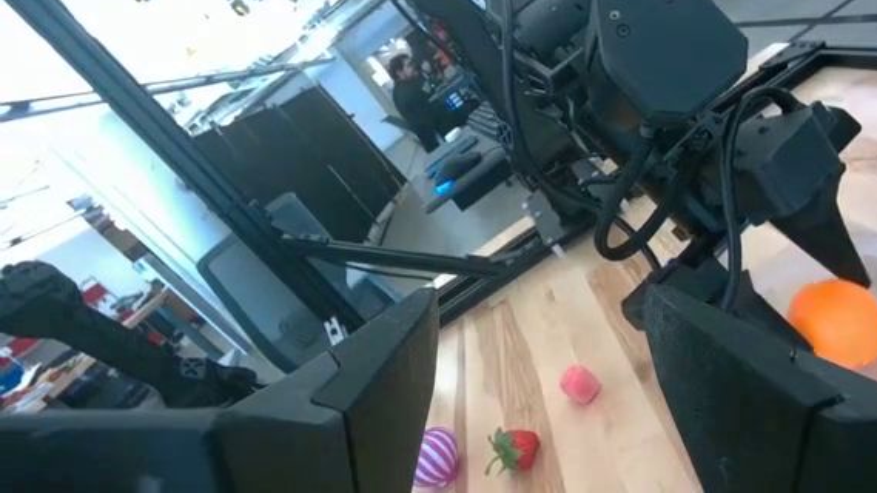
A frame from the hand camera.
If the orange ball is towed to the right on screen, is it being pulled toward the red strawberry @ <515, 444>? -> No.
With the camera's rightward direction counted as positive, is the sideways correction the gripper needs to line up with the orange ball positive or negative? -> Positive.
